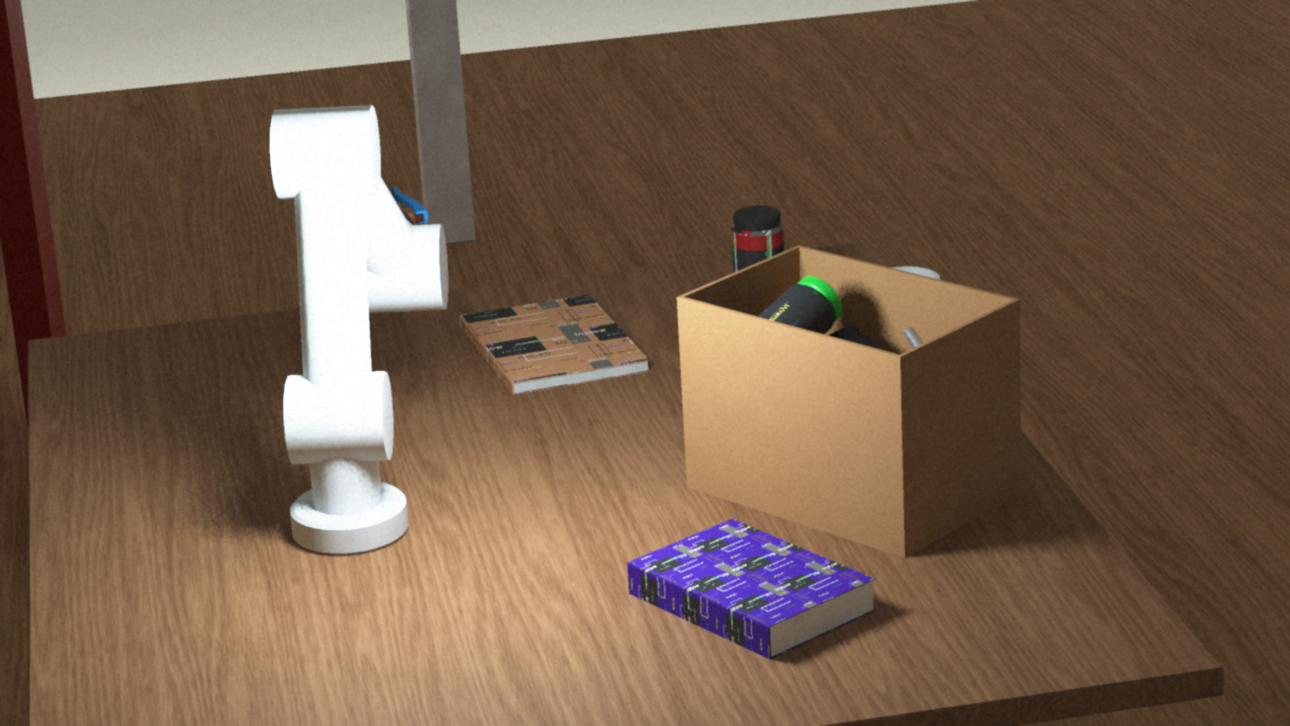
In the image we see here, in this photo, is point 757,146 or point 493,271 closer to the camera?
point 493,271

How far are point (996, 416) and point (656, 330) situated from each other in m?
0.68

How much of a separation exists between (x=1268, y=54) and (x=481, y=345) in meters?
4.19

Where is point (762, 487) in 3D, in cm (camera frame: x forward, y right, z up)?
(305.5, 12.4, -13.2)

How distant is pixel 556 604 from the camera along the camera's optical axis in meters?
2.88

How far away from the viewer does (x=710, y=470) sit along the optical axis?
310.2 cm

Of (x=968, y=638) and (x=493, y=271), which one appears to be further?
(x=493, y=271)

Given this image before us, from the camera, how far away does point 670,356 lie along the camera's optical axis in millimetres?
3503

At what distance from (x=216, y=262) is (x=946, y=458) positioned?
3.48 meters

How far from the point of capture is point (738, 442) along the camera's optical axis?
3.06 meters

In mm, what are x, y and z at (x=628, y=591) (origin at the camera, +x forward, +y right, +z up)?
(2898, -16, -229)

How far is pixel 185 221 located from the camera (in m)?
6.48

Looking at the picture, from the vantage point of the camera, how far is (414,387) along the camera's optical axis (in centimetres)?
345.3

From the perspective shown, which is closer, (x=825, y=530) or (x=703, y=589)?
(x=703, y=589)

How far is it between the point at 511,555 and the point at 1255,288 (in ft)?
10.01

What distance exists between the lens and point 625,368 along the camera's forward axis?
11.319ft

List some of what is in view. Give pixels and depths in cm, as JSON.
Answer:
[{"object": "book", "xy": [751, 588], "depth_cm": 281.7}]

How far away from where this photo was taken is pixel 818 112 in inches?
275.50
